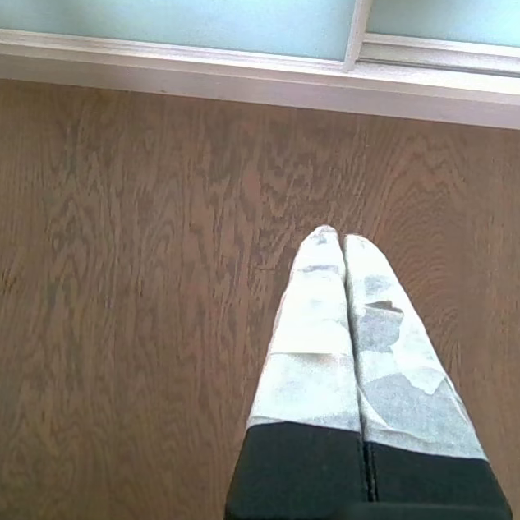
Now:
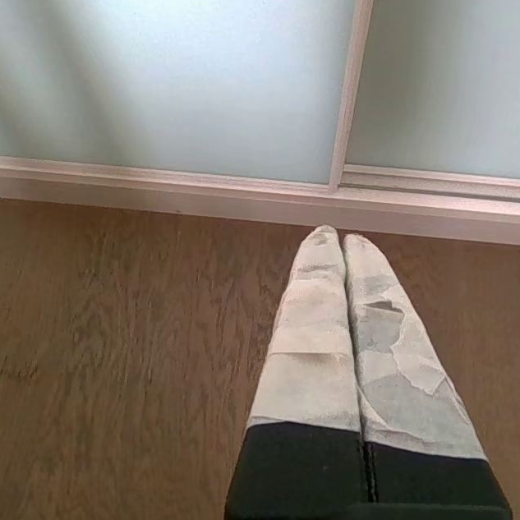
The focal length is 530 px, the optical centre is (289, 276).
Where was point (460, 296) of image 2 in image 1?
[492, 197]
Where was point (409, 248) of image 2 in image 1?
[436, 137]
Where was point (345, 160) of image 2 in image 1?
[366, 29]
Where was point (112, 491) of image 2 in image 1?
[107, 410]
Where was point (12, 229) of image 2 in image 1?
out of view
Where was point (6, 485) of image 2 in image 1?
out of view
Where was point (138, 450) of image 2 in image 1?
[132, 368]
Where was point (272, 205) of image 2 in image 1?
[275, 85]
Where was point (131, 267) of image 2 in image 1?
[113, 161]
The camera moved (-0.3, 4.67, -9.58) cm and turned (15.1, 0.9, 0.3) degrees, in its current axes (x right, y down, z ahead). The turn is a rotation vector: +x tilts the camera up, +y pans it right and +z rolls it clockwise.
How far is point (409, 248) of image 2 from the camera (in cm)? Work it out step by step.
Match in image 1: (436, 137)
Lens distortion: small
With the camera's turn undone = (436, 137) rotated by (-15.1, -0.9, -0.3) degrees = (422, 279)
Shift in y = 279 - 248 = 31 px
Pixels from centre = 279 - 276 = 3 px
Depth = (focal length * move down - pixels from centre * move ahead) / shift = (530 * 4.67 - 3 * (-9.58)) / 31 = (2475.1 - (-28.74)) / 31 = 2503.84 / 31 = 80.8 cm
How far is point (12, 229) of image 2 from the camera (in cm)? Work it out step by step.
Match in image 1: out of view, so can't triangulate
Depth: about 79.4 cm
